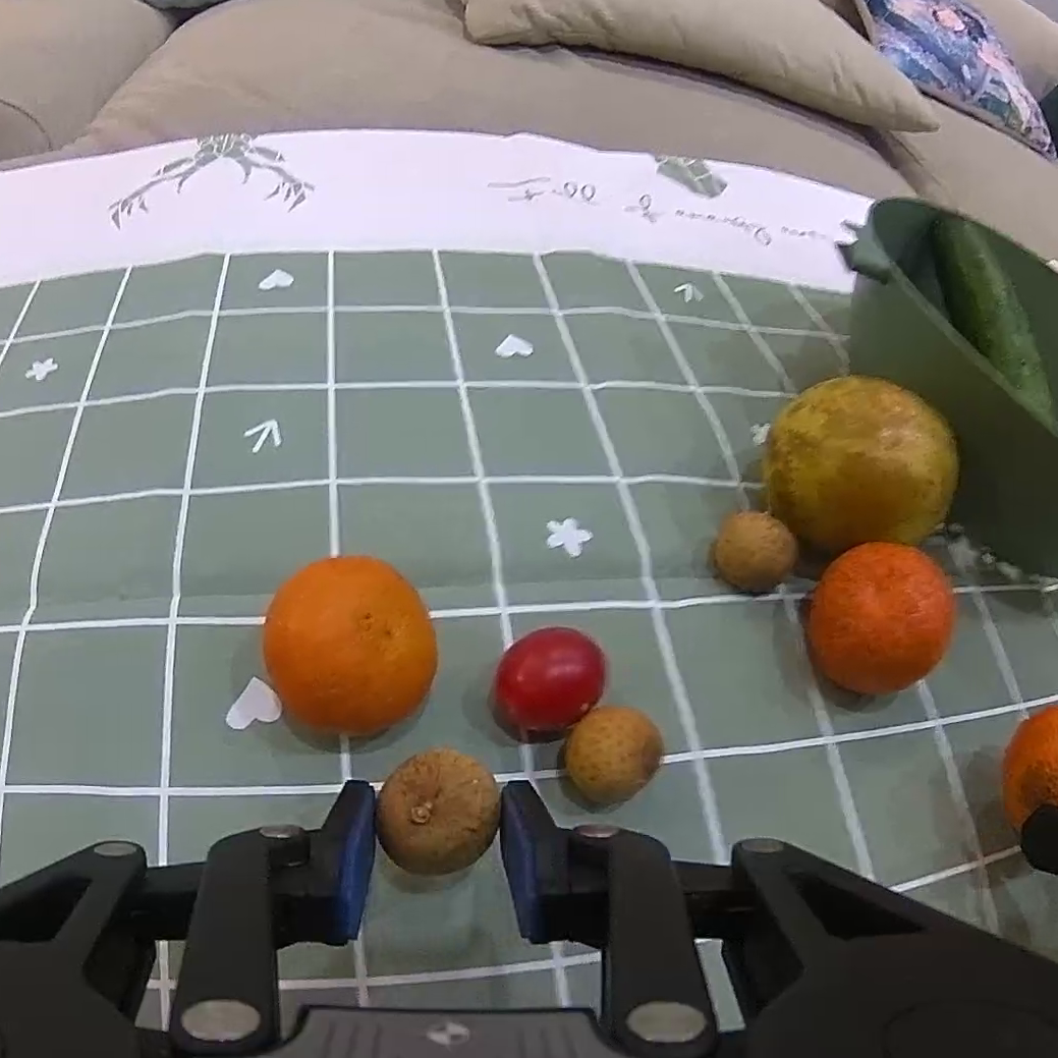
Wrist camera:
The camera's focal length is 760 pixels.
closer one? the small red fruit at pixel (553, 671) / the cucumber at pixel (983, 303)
the small red fruit
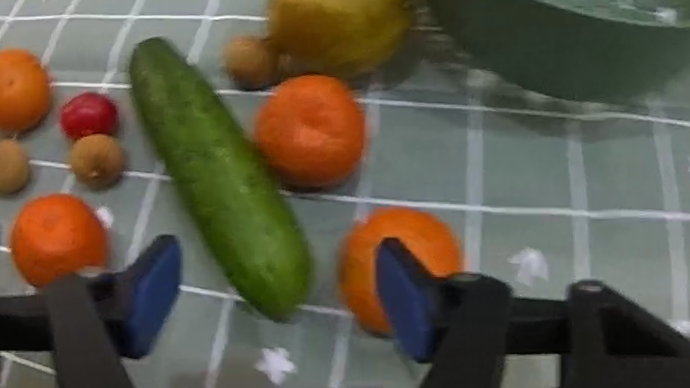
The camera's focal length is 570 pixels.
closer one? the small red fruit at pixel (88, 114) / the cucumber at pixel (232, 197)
the cucumber
